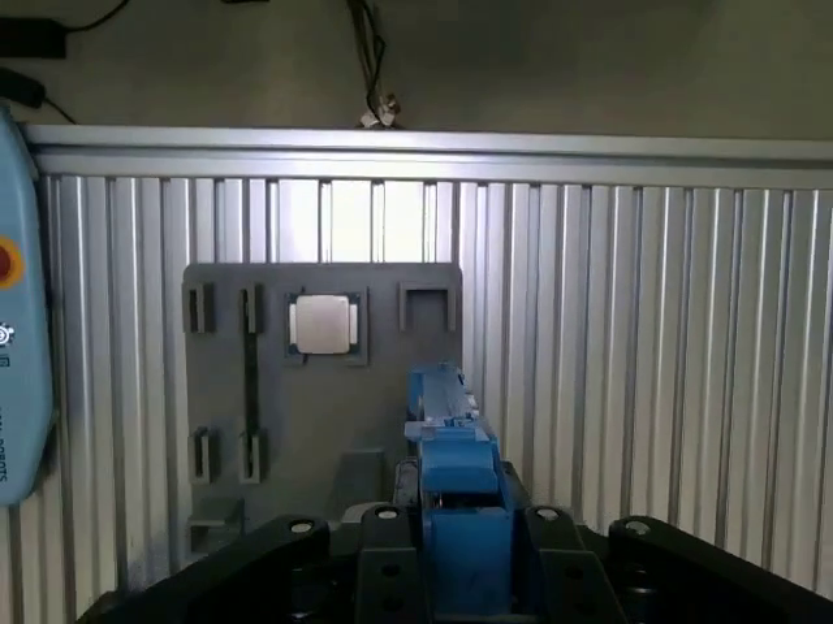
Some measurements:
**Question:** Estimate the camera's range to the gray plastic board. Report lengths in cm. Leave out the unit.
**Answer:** 38.5

